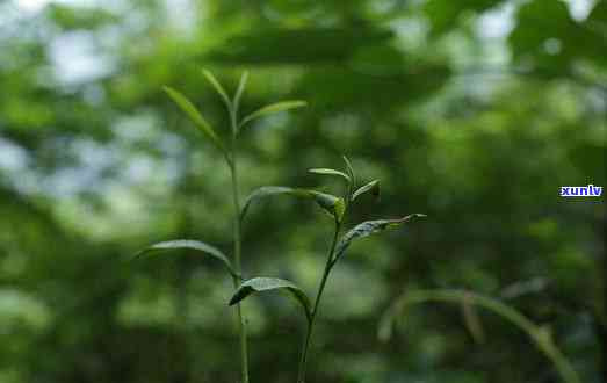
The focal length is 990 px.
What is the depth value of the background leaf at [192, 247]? 15.9 in
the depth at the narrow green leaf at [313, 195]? 14.6 in
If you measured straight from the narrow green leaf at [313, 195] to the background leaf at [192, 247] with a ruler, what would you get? 2.5 in
